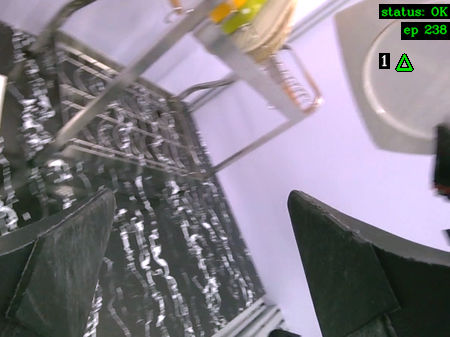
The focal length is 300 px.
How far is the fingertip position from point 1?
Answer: 12.9 in
